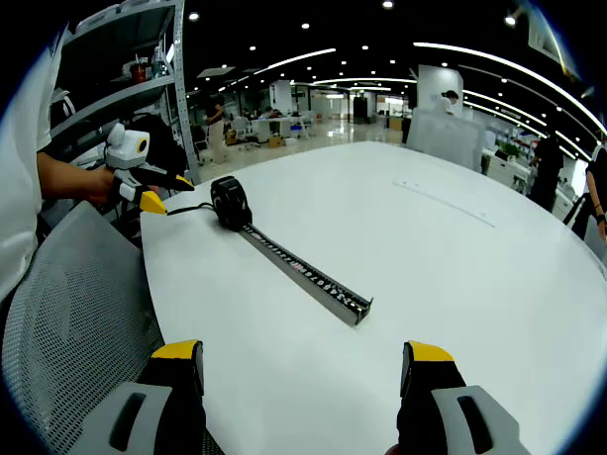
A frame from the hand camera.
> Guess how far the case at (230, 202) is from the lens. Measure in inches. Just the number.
13.3
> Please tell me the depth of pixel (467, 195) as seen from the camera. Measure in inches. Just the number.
16.4
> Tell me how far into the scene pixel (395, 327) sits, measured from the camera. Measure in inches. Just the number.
6.8
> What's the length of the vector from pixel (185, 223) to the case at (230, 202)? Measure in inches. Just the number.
6.1
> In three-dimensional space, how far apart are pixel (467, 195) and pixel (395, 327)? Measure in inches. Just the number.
17.9
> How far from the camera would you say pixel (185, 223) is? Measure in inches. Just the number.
16.1
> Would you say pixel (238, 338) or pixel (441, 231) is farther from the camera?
pixel (441, 231)
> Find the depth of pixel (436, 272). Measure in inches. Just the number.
8.8
